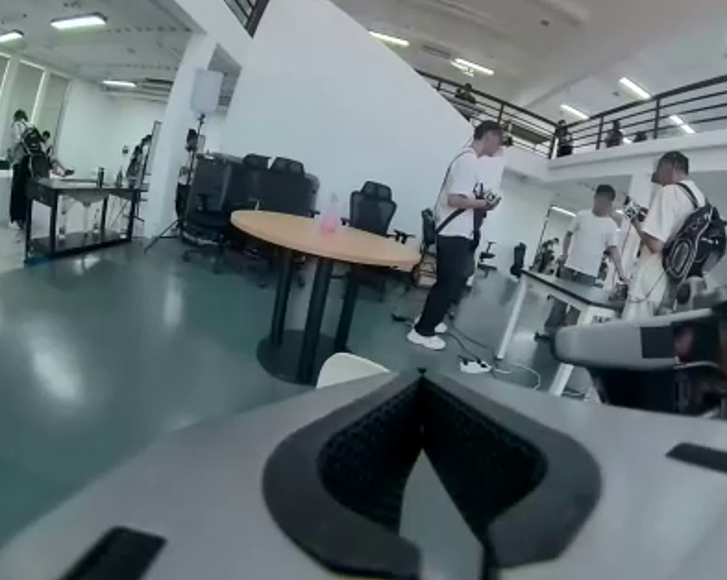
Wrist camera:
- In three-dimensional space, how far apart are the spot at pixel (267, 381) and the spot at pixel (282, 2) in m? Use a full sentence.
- The Euclidean distance from the spot at pixel (267, 381) to the spot at pixel (282, 2) measures 4.67 meters.
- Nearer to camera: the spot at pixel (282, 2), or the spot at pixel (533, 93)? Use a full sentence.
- Looking at the spot at pixel (282, 2) and the spot at pixel (533, 93), what sits nearer the lens is the spot at pixel (282, 2).
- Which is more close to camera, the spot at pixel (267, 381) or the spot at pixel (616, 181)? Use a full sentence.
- For the spot at pixel (267, 381) versus the spot at pixel (616, 181), closer to the camera is the spot at pixel (267, 381).
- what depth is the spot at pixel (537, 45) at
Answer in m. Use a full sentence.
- The spot at pixel (537, 45) is at a depth of 4.24 meters.
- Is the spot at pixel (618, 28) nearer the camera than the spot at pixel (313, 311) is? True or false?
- false
